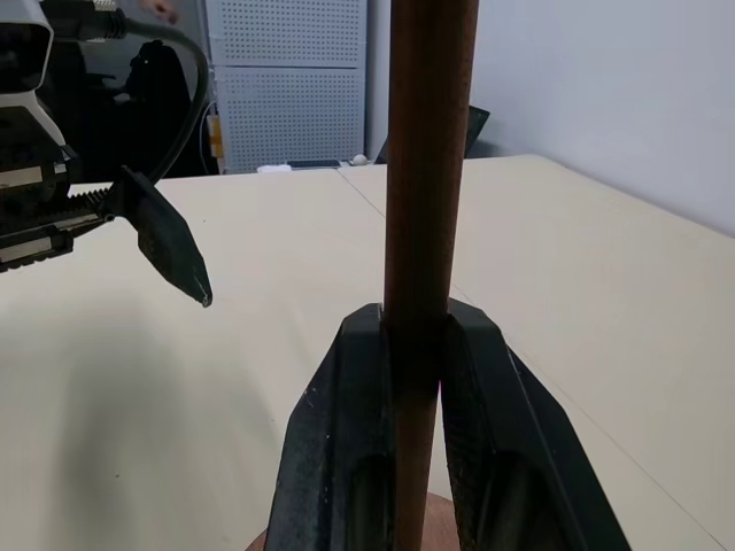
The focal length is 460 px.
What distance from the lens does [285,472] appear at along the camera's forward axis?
59mm

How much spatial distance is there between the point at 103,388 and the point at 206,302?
0.469 feet

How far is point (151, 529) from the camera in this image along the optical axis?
191 mm

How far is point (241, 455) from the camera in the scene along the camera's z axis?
8.75 inches

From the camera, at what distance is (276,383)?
263 millimetres

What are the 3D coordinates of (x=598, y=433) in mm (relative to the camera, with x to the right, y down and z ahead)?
(127, 85, 239)

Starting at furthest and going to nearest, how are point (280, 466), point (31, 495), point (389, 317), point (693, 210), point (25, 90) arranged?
point (693, 210)
point (31, 495)
point (25, 90)
point (389, 317)
point (280, 466)

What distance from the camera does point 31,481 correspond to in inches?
8.22

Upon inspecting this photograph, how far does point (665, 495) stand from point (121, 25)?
31.3 centimetres

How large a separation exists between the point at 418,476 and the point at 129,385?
0.724ft

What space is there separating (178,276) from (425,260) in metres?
0.12

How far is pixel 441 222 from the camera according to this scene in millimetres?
74

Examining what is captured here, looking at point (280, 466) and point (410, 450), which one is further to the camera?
point (410, 450)

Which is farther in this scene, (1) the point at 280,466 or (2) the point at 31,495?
(2) the point at 31,495

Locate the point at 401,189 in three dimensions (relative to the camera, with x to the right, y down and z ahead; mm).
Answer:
(6, -14, 72)

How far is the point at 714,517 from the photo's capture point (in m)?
0.20

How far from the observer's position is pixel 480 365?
6.9 centimetres

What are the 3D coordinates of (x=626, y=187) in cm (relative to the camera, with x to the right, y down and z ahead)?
(38.6, -12.8, 65.2)

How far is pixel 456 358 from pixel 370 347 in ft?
0.05

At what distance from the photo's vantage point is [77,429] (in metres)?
0.23

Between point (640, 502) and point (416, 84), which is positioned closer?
point (416, 84)

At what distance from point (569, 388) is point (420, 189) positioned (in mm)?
243

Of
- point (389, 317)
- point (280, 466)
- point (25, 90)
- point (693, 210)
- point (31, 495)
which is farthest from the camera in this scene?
point (693, 210)
